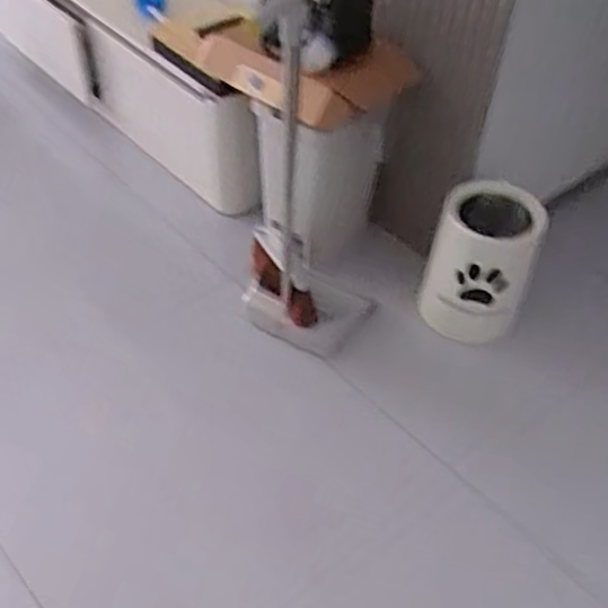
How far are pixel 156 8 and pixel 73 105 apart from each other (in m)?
0.632

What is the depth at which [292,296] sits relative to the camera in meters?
1.738

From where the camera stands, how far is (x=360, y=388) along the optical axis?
1735 millimetres

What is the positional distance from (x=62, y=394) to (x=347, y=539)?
984 millimetres

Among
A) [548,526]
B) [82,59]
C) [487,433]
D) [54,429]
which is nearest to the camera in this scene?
[548,526]

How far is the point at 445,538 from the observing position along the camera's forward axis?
5.143 feet

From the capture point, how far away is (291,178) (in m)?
1.847

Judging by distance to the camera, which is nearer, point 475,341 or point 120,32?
point 475,341

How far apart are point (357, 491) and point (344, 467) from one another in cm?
6.8

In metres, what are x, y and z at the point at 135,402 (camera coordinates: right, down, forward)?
(-0.500, 0.298, 2.118)

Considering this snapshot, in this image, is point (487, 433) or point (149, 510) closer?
point (487, 433)

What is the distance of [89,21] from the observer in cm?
249.3

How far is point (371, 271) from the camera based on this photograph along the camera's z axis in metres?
1.878

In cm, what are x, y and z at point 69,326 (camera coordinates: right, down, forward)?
(-73.0, 8.0, 226.1)

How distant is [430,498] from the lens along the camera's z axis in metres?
1.610

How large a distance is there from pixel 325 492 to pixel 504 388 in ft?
1.677

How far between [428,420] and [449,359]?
0.730ft

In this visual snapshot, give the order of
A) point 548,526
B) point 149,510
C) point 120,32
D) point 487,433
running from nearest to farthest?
point 548,526
point 487,433
point 149,510
point 120,32

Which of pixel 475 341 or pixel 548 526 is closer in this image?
pixel 548 526

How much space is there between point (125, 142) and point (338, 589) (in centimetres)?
164.3

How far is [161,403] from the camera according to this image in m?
2.091

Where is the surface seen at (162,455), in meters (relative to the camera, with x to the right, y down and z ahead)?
(-0.399, 0.430, 1.985)

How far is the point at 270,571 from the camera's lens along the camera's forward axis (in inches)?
65.45
